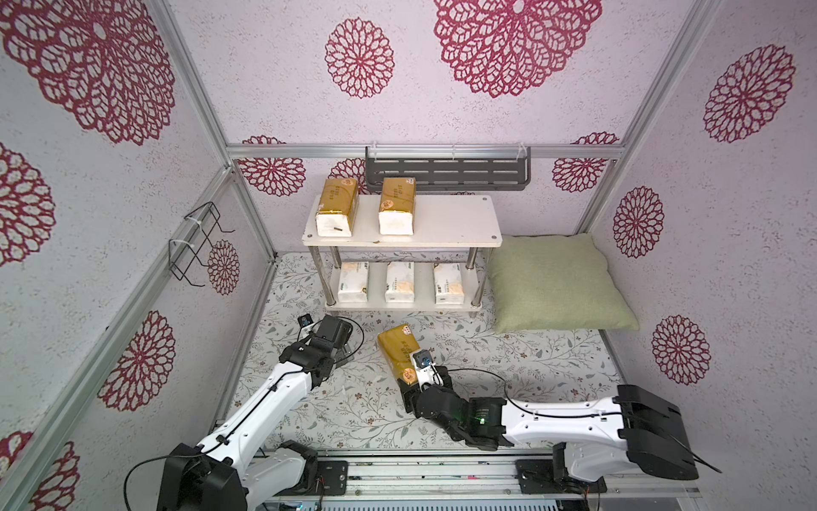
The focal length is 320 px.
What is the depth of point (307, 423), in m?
0.84
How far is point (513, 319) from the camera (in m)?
0.94
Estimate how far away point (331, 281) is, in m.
1.07
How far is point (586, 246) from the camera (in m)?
1.14
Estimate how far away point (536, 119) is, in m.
0.91
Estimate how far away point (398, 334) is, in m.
0.79
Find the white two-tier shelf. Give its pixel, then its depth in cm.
(435, 268), 103.9 cm
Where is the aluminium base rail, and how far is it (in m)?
(461, 472), 0.772 m
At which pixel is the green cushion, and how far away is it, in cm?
(564, 282), 97.4 cm
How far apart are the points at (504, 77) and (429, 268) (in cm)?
57.0
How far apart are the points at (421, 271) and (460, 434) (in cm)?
60.3
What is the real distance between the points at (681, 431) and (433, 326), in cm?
65.8
